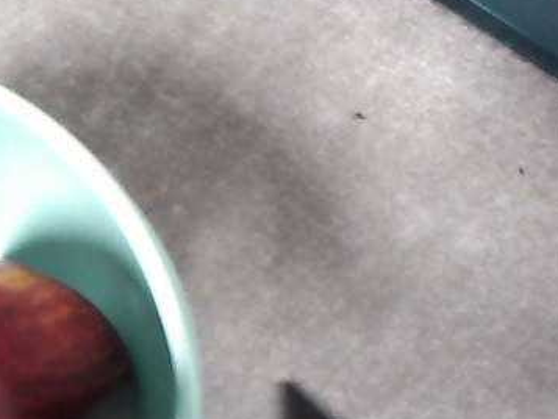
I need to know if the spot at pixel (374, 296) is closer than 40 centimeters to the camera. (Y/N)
Y
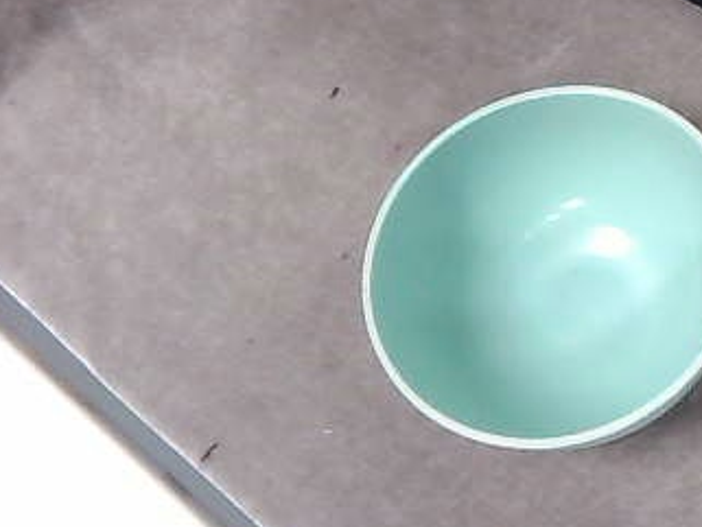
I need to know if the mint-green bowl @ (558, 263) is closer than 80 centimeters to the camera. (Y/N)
Y
